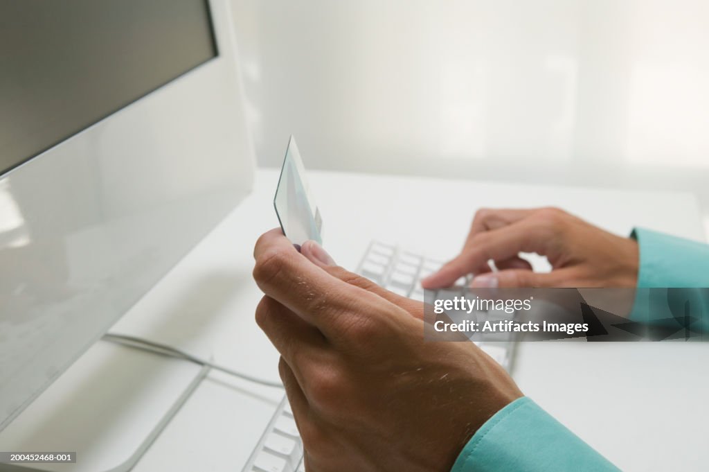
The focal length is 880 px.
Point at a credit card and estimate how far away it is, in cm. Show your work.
Position in the image: (295, 200)
Edges: (291, 136), (302, 241)
Size in the image = √((302 - 291)² + (241 - 136)²) = 106 px
Physical size ≈ 6.3 cm
Distance = focal length · physical size / size in the image = 880 · 6.3 / 106 = 52.3 cm
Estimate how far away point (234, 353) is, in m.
0.606
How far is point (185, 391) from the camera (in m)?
0.569
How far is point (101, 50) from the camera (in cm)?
53.1
